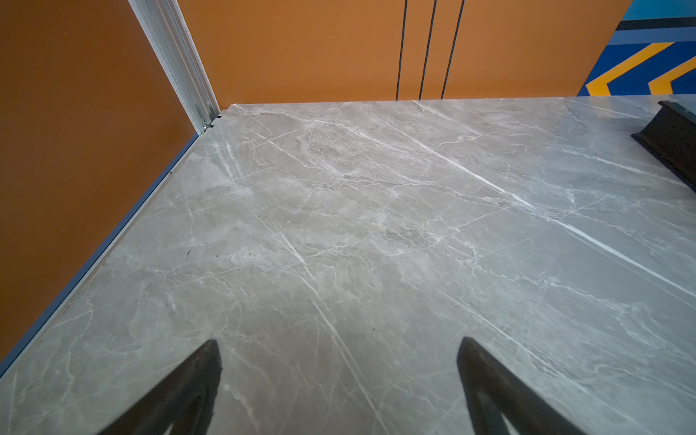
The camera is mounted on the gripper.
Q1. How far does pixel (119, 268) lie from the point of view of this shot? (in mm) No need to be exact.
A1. The depth is 218mm.

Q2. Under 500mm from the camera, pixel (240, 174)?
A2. yep

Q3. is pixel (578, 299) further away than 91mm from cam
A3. yep

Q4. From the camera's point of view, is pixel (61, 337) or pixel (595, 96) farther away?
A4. Pixel (595, 96) lies farther out.

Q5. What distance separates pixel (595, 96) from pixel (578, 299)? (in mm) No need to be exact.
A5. I'd say 344mm.

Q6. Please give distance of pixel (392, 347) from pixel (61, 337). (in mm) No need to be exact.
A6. Somewhere around 242mm.

